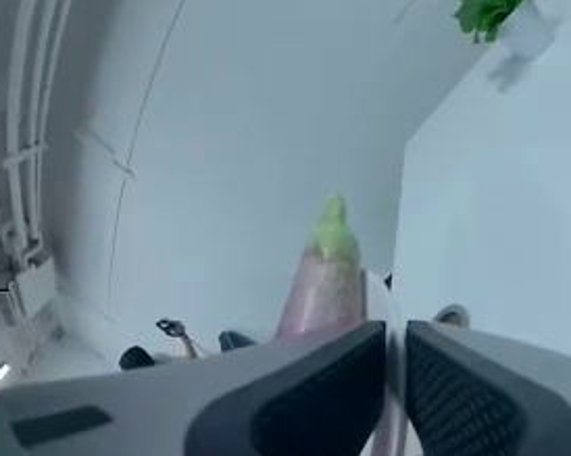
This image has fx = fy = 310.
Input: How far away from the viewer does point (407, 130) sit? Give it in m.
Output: approx. 1.542 m
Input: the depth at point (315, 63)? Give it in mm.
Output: approx. 1529 mm
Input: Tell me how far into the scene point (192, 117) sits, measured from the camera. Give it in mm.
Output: approx. 2015 mm
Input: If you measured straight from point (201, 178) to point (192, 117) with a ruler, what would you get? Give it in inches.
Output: approx. 16.9 in
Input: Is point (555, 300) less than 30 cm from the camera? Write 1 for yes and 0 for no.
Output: 1
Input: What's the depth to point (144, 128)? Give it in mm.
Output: approx. 2229 mm
